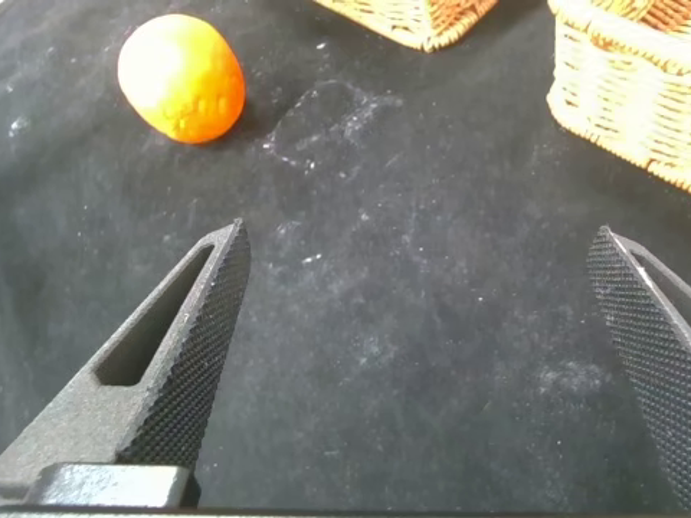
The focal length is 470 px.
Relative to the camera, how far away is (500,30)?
11.27 inches

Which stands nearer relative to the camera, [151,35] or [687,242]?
[687,242]

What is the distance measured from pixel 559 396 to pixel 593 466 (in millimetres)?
28

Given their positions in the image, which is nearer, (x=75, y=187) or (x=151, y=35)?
(x=151, y=35)

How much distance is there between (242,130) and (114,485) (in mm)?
289

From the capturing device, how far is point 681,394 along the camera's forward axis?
8.4 centimetres

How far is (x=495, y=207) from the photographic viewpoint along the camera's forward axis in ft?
0.754

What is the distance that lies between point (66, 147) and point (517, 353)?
1.280ft

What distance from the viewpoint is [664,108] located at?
0.177 metres

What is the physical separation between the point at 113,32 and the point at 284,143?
11.38 inches

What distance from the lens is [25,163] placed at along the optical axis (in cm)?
41.5

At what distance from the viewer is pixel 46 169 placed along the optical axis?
398mm

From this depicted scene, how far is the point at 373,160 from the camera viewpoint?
0.275 m

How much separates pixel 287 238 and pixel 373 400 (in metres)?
0.108

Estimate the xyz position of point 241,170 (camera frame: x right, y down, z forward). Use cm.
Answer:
(-6.7, -5.8, 31.3)

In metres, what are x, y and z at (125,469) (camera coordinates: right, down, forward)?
(-0.034, 0.033, 0.075)

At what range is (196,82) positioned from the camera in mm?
295

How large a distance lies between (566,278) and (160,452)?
0.576ft

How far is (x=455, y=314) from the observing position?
21.2cm

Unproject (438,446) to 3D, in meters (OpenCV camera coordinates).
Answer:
(0.038, 0.077, 0.188)

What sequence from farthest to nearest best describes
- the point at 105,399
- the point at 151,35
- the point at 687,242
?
the point at 151,35, the point at 687,242, the point at 105,399

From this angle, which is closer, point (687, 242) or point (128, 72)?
point (687, 242)

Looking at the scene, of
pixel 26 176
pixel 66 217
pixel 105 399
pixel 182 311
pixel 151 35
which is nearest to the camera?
pixel 105 399
